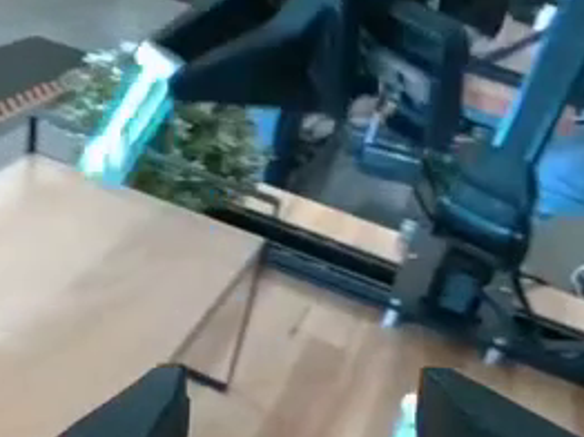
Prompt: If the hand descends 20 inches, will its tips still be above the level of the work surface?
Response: No.

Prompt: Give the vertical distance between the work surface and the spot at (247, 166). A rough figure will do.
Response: 5 inches.

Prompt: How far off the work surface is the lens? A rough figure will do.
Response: 16 inches.

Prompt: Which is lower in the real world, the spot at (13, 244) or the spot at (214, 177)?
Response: The spot at (214, 177).

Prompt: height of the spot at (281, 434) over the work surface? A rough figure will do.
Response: 0 inches.

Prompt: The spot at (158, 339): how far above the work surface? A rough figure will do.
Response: 6 inches.

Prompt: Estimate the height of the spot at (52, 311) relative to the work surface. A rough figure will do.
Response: 6 inches.

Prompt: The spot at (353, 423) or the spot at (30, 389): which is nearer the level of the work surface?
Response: The spot at (353, 423).

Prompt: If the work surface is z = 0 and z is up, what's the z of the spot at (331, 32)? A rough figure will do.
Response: 13 inches.

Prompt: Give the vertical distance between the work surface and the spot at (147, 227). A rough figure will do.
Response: 6 inches.

